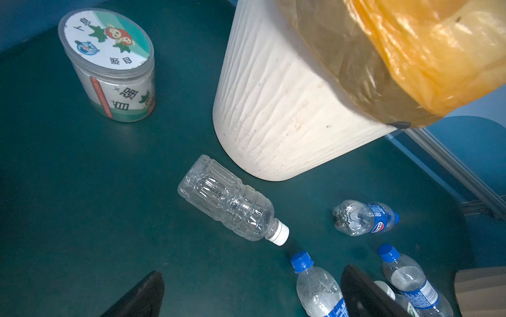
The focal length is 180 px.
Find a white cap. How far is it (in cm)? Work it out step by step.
Location: (278, 239)
Opposite edges: (275, 243), (284, 224)
Span in the image = √((284 - 275)² + (243 - 224)²) = 21 px
True span ≈ 2.8 cm
Depth = focal length · true span / span in the image = 180 · 2.8 / 21 = 24.0 cm
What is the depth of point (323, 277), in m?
0.250
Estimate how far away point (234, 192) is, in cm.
22.1
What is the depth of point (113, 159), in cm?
22.9
